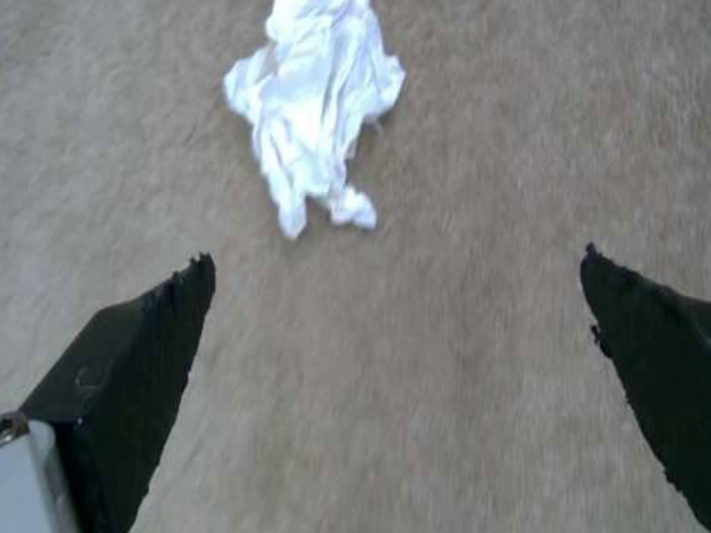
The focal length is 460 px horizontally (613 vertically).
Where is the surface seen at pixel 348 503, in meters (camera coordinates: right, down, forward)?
(-0.004, 0.099, 0.252)

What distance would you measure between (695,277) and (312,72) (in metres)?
0.24

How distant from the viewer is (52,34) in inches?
11.85

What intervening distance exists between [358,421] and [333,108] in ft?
0.45

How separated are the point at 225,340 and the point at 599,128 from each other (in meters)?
0.25

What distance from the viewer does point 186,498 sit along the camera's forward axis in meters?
0.26

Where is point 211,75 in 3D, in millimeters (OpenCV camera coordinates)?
(-92, -91, 292)

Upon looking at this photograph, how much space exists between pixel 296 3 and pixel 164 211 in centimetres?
12.4

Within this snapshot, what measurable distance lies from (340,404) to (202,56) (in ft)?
0.61

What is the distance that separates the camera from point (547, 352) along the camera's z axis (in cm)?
25.9

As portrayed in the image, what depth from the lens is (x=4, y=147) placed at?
0.29 metres

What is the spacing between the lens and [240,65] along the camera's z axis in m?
0.28

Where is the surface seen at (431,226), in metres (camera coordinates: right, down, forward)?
(0.046, -0.018, 0.272)

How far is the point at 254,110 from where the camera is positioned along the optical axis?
0.893 ft

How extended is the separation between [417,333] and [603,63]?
173mm

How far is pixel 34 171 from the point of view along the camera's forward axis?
0.945 feet

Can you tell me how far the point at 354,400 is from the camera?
0.26m

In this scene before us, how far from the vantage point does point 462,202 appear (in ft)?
0.90
